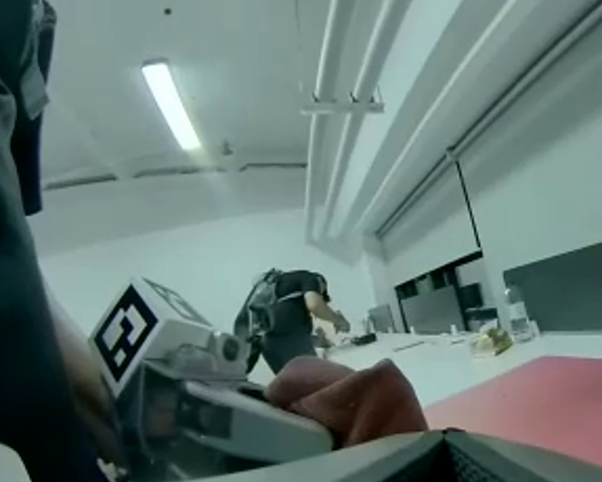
Point (198, 179) is less than 8 feet from camera, true? Format: JSON
Answer: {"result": false}
How far is point (376, 45) located from point (498, 128)? Answer in feet. Roughly is fine. Format: JSON
Answer: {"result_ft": 2}
How far off is point (198, 179) from point (206, 61)? Answer in feet. Roughly is fine. Format: JSON
Answer: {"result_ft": 7}
distance point (328, 49) and point (477, 91)
Answer in feet. Roughly is fine. Format: JSON
Answer: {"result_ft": 2}
the depth at point (477, 91)? Answer in feet. Roughly is fine. Format: JSON
Answer: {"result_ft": 4}
Camera distance of point (328, 49)? Answer in feet. Roughly is fine. Format: JSON
Answer: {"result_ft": 4}
What's the camera depth reading for point (376, 45)? Answer in feet. Roughly is fine. Format: JSON
Answer: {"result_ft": 4}
